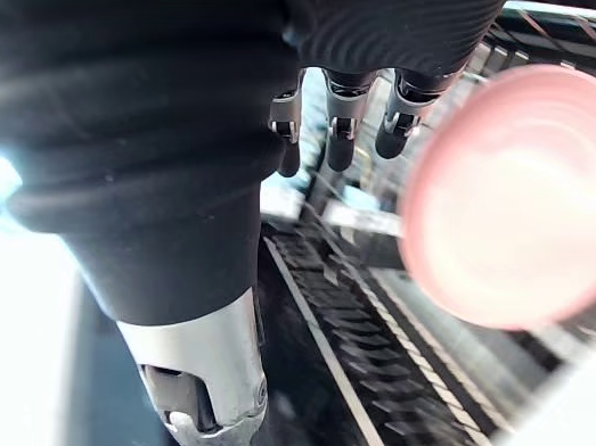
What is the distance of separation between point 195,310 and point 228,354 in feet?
0.043

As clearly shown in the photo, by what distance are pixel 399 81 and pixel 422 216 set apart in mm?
197

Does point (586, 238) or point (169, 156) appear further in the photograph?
point (586, 238)

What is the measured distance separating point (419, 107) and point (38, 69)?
0.137 meters

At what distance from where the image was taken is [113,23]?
0.123ft

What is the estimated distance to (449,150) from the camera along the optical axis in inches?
11.69

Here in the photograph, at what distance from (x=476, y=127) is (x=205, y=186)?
290 mm

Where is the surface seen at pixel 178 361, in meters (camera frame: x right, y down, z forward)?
(-0.022, 0.026, 0.064)

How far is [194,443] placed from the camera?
72mm

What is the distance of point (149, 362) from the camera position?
0.213 ft

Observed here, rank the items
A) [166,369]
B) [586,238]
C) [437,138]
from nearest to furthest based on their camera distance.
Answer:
[166,369]
[586,238]
[437,138]

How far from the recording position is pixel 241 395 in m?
0.071

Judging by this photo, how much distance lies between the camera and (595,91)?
0.227 metres

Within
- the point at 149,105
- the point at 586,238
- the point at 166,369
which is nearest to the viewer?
the point at 149,105

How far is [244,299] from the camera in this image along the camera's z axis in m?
0.064

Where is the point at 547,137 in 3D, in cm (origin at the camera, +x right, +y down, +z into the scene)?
(18.1, -6.2, 25.1)

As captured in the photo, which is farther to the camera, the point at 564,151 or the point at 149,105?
the point at 564,151

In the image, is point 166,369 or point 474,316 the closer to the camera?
point 166,369

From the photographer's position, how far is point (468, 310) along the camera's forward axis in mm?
277

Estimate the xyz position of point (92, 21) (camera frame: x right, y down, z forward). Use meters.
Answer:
(-0.021, -0.020, 0.037)

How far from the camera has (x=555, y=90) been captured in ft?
0.797

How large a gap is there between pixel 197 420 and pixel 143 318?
0.027 meters

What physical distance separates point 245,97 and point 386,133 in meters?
0.137
